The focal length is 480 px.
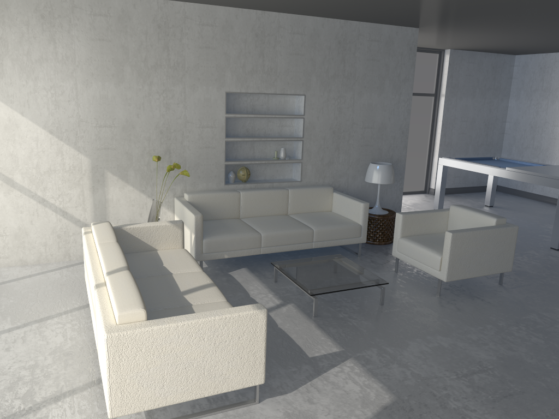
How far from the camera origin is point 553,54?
26.5ft

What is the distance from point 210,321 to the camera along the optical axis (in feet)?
7.82

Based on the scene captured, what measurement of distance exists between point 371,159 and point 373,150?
115mm

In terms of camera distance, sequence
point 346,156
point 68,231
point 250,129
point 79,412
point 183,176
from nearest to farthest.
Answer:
1. point 79,412
2. point 68,231
3. point 183,176
4. point 250,129
5. point 346,156

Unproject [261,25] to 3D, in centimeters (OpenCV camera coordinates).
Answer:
(-18, -191, 502)

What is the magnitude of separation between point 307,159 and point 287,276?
1933 millimetres

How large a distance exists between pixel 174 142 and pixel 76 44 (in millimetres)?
1246

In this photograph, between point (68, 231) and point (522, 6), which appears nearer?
point (522, 6)

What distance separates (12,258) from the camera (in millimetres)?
4543

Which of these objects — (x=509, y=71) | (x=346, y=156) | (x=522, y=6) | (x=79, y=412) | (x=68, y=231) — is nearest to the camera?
(x=79, y=412)

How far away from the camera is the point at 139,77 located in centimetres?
464

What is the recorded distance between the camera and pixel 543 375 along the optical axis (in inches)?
121

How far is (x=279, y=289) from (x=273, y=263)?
0.80 feet

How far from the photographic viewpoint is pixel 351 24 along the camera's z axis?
5.44 meters

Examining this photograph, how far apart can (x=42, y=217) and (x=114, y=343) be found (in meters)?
2.84

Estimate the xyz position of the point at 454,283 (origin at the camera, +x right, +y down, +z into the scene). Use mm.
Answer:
(1639, 698, 4534)

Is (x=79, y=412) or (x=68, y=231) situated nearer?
(x=79, y=412)

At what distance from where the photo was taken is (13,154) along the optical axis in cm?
435

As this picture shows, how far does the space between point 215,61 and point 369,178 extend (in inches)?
84.2

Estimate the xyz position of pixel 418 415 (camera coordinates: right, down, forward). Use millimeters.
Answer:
(756, 1121, 2634)

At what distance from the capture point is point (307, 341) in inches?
133

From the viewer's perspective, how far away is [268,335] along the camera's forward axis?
135 inches
